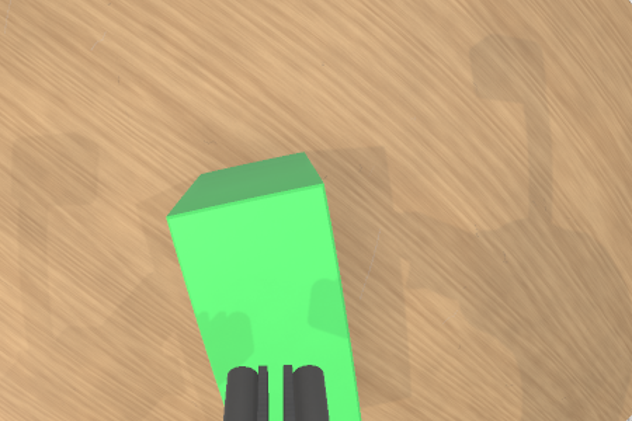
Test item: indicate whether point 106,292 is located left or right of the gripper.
Left.
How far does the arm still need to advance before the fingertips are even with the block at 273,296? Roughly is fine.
Approx. 5 centimetres.
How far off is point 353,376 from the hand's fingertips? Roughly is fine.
Approx. 7 centimetres.
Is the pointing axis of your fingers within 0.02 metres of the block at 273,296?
Yes.
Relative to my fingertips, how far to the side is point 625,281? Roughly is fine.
27 centimetres to the right.
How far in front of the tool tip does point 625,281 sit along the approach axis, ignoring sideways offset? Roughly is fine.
Approx. 14 centimetres.
